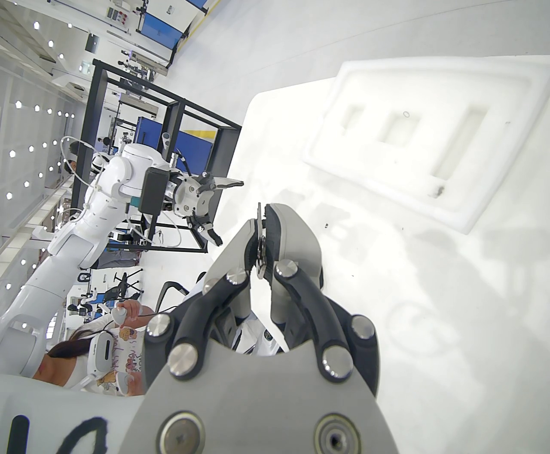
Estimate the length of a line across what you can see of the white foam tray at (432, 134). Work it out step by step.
Actual size ≈ 20.0 cm
Opposite edges: (392, 199), (455, 57)
Size in the image = √((455 − 392)² + (199 − 57)²) = 155 px
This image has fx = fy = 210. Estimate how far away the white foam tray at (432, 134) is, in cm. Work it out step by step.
Distance = focal length × actual size / size in the image = 210 × 20.0 / 155 = 27.1 cm
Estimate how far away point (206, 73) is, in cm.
274.6
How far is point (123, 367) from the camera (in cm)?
67.6
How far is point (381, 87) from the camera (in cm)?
32.2
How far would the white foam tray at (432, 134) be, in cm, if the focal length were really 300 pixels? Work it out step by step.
Distance = focal length × actual size / size in the image = 300 × 20.0 / 155 = 38.7 cm
